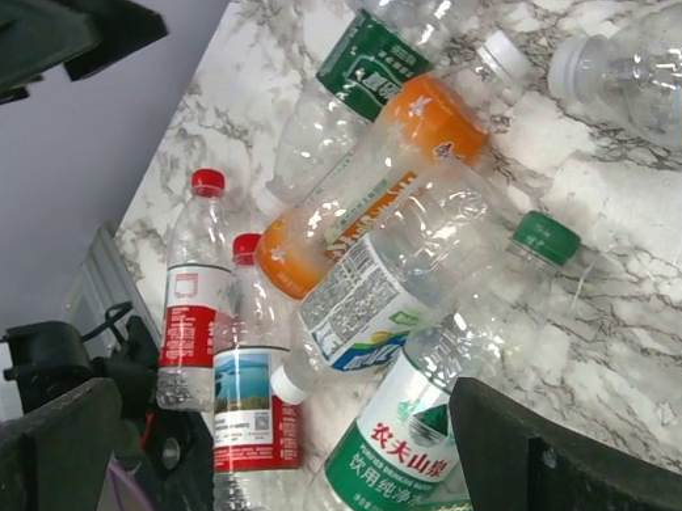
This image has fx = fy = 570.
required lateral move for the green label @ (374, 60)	Right.
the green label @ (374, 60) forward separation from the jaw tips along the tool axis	29.6 centimeters.
